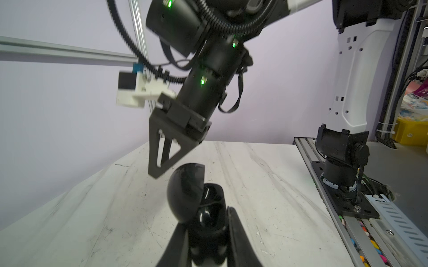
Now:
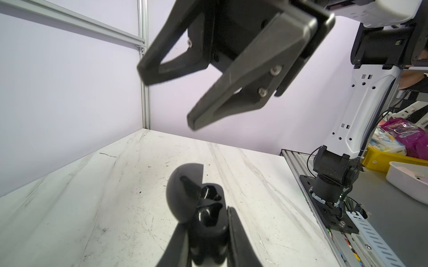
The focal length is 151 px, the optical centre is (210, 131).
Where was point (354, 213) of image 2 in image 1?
[376, 196]
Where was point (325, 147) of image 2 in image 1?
[324, 125]
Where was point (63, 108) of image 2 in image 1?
[79, 129]
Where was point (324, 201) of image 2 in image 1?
[336, 186]
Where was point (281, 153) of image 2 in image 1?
[293, 142]
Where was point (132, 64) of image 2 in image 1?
hidden
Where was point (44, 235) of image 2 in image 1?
[64, 237]
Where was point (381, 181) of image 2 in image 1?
[419, 157]
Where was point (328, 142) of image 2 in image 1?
[326, 120]
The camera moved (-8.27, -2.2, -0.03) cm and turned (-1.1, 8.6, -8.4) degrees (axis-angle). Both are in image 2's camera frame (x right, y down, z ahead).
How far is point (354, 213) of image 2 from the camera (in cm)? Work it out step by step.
Match in image 1: (376, 196)
Lens distortion: small, but non-square pixels can throw off triangulation
Estimated depth ≈ 40.7 cm
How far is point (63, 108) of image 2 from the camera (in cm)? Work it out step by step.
Match in image 1: (79, 129)
Lens distortion: small
Corrected for the turn = (79, 129) rotated by (1.1, -8.6, 8.4) degrees = (35, 101)
Shift in x = 35 - 63 = -28 px
Pixels from centre = 35 - 210 = -175 px
Depth = (focal length × move right - pixels from centre × move ahead) / shift = (151 × (-8.27) - (-175) × (-0.03)) / (-28) = (-1248.77 - 5.25) / (-28) = -1254.02 / (-28) = 44.8 cm
